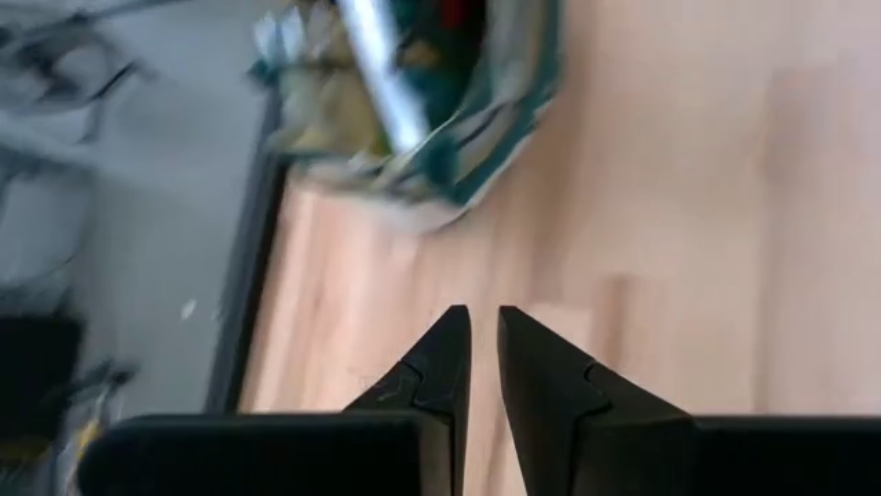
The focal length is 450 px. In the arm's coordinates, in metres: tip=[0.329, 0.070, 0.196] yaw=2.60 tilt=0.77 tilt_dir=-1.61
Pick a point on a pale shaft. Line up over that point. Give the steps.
Pale shaft: at (379, 69)
Going straight down, the gripper lands at: (598, 369)
Offset right in the image: about -0.058 m
Offset up in the image: about 0.123 m
Image right, in the arm's axes = (cos(yaw), sin(yaw)) = (cos(2.60), sin(2.60)) = (-0.857, 0.516)
Image up, in the arm's axes = (-sin(yaw), cos(yaw)) = (-0.516, -0.857)
Move = offset right * image right + offset up * image up = -0.058 * (-0.857, 0.516) + 0.123 * (-0.516, -0.857) = (-0.014, -0.135) m
New position = tip + move = (0.329, 0.070) + (-0.014, -0.135) = (0.315, -0.065) m
Length of the move = sqrt((-0.014)^2 + (-0.135)^2) = 0.136 m
Lined up before moving (within 0.02 m)? 0.136 >= 0.02, so no
